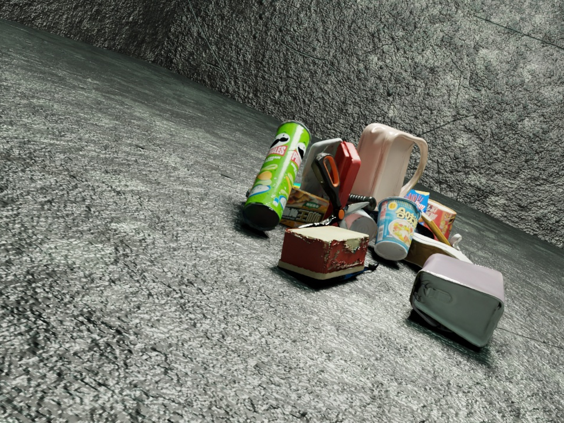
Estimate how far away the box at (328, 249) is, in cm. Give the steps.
Edges: (282, 245), (365, 260)
Actual size parallel to the image plane ~ 13.8 cm
Size in pixels = sqrt((365 - 282)**2 + (260 - 245)**2) = 84 px
Focal length ~ 540 px
Distance from the camera = focal length * actual size / size in pixels = 540 * 13.8 / 84 = 88.7 cm
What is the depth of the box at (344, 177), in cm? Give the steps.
Edges: (337, 145), (334, 214)
Actual size parallel to the image plane ~ 14.3 cm
Size in pixels = sqrt((337 - 334)**2 + (214 - 145)**2) = 69 px
Distance from the camera = focal length * actual size / size in pixels = 540 * 14.3 / 69 = 111.9 cm
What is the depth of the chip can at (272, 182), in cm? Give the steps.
Edges: (295, 121), (255, 229)
Actual size parallel to the image plane ~ 21.7 cm
Size in pixels = sqrt((295 - 255)**2 + (229 - 121)**2) = 115 px
Distance from the camera = focal length * actual size / size in pixels = 540 * 21.7 / 115 = 101.9 cm
